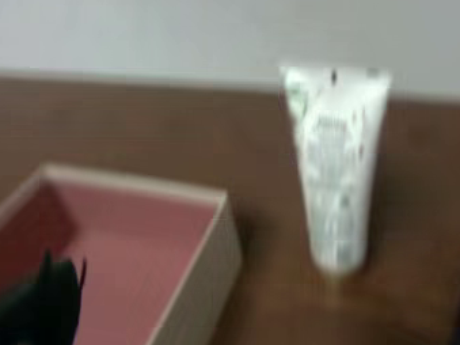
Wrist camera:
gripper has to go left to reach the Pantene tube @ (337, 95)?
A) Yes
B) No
B) No
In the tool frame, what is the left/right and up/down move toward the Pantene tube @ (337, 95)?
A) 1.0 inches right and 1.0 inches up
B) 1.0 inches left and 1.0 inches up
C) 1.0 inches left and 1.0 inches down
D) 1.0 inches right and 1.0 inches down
D) 1.0 inches right and 1.0 inches down
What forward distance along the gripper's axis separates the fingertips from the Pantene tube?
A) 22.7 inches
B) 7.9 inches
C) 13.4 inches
B) 7.9 inches
